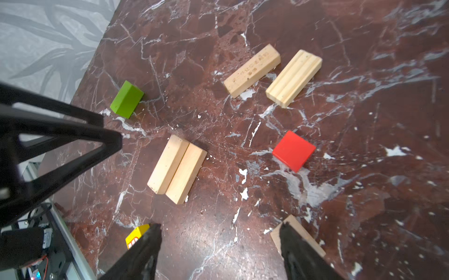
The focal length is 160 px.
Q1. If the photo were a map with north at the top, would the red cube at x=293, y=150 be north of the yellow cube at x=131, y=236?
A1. yes

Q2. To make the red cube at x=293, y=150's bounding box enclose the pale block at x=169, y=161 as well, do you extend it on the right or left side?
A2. left

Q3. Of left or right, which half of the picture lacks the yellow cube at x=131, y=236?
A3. right

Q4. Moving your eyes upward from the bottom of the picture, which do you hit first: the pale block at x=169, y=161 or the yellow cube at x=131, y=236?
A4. the yellow cube

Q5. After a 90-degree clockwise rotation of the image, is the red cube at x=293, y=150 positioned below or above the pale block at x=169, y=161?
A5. below

